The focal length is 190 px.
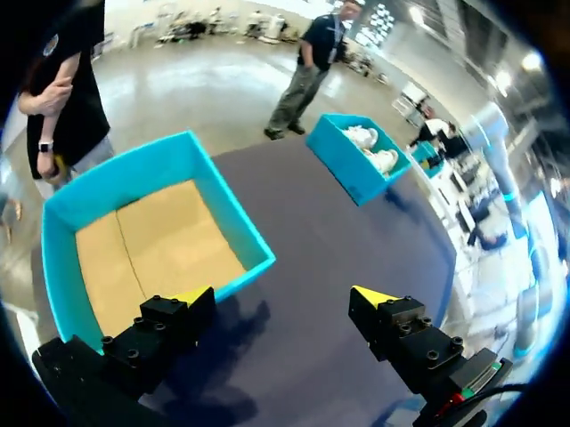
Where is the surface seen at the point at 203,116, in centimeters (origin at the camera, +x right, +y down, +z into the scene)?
(-87.4, -110.7, 171.8)

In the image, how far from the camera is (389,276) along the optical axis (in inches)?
19.42

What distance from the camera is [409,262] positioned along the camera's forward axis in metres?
0.557

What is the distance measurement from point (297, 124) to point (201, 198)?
193.4cm

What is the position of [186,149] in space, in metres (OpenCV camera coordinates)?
(-0.200, -0.141, 0.335)

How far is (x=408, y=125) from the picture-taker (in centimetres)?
475.5

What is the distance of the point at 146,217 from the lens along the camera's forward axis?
1.080 feet

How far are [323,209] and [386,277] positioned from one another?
28.6cm

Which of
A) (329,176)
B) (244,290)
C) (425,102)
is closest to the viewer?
(244,290)

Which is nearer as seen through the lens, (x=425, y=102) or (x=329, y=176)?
(x=329, y=176)

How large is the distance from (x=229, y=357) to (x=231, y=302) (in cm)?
11.3

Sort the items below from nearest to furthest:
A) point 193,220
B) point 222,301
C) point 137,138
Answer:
point 222,301 → point 193,220 → point 137,138

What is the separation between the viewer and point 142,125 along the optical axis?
4.517 ft

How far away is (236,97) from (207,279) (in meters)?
2.554

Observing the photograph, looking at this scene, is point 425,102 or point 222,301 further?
point 425,102

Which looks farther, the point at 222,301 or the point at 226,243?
the point at 226,243

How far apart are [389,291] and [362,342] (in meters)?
0.180

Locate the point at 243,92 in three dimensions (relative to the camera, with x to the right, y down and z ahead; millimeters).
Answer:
(-572, -1802, 2240)

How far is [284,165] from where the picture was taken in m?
0.551

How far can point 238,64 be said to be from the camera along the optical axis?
286.9 cm

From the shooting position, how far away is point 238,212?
270 millimetres

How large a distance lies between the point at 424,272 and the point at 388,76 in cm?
854.6

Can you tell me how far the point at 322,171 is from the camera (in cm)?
60.4
